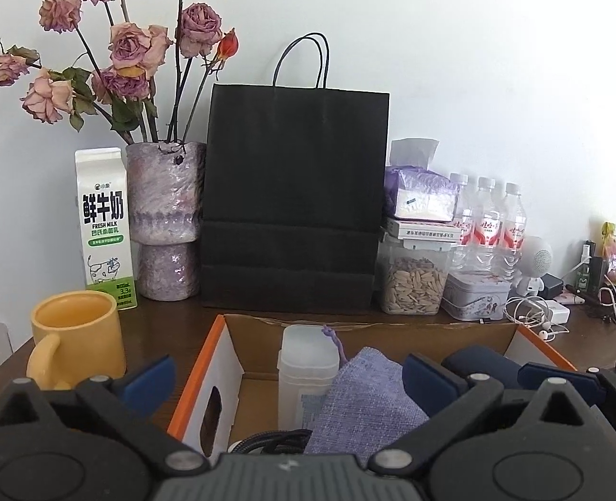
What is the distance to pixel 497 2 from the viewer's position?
1.721 feet

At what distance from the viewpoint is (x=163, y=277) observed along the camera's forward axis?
20.17 inches

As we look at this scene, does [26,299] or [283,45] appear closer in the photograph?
[283,45]

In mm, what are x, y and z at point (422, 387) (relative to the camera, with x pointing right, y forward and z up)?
(41, 116, -48)

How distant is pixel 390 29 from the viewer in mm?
538

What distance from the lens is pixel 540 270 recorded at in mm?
604

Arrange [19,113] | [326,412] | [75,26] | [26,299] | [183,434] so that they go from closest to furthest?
1. [183,434]
2. [326,412]
3. [75,26]
4. [19,113]
5. [26,299]

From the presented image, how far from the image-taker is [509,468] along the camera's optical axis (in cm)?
4.9

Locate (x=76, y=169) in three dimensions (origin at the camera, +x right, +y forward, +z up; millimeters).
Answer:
(-310, 399, 115)

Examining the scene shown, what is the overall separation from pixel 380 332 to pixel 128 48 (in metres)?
0.426

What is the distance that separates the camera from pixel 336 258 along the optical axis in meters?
0.514

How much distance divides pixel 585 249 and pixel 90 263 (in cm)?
96.9

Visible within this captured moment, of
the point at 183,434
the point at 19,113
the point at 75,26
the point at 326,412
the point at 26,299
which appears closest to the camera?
the point at 183,434

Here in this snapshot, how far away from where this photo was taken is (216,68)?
0.351 metres

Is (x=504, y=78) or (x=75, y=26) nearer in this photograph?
(x=75, y=26)

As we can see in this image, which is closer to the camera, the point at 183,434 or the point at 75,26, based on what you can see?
the point at 183,434

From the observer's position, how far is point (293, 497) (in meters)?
0.047

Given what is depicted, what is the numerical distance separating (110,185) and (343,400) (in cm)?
40.1

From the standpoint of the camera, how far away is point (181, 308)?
50.0 centimetres

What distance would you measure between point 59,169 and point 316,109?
0.498 meters

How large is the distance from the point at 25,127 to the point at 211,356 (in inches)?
25.78

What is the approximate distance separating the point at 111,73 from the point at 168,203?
0.201m

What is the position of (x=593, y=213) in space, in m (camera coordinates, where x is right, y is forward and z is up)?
(0.690, 0.649, 0.100)
